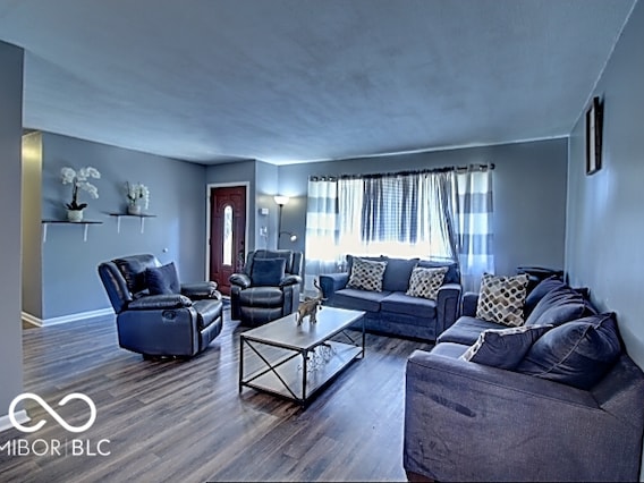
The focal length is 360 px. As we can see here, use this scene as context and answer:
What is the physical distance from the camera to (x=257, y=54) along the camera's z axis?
236cm

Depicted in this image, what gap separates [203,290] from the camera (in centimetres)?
421

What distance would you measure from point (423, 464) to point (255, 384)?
59.8 inches

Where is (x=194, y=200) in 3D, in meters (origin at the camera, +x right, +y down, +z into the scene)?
(-2.31, -0.75, 6.58)

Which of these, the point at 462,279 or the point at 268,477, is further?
the point at 462,279

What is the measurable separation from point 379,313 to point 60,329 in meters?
3.92

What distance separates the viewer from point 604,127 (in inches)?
92.3

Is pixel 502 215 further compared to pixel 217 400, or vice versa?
pixel 502 215

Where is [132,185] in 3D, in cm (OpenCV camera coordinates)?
(-285, -84, 546)

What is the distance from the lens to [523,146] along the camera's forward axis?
4553 mm

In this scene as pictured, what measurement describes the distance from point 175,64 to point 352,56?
1.23m

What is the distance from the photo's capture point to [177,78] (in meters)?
2.77

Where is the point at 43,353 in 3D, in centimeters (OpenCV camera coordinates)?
(-280, 112, 366)

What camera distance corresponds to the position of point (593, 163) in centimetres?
256

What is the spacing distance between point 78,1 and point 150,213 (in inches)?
169

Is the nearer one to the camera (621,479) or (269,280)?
(621,479)

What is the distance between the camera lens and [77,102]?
3.40 meters

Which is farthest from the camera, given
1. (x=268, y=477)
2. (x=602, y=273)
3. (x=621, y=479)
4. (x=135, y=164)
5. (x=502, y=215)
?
(x=135, y=164)

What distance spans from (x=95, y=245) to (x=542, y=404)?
5478 mm

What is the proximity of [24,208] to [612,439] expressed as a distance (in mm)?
6136

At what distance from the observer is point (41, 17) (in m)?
2.02

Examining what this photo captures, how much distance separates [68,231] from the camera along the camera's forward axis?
481 centimetres

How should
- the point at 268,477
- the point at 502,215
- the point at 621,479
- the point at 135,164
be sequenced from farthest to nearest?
the point at 135,164, the point at 502,215, the point at 268,477, the point at 621,479
